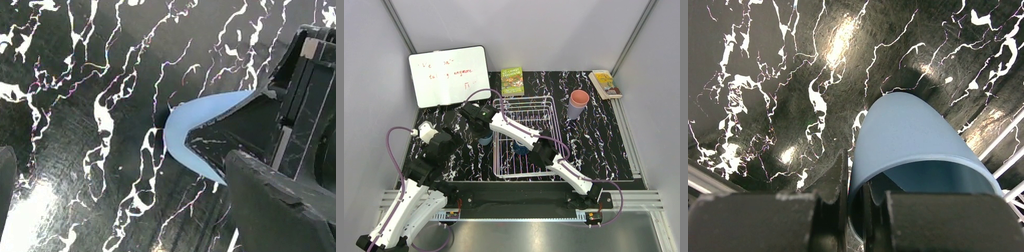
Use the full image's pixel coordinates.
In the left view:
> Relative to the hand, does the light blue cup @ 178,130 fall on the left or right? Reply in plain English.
That's right.
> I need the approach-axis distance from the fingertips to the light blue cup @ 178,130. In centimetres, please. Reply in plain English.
10.4cm forward.
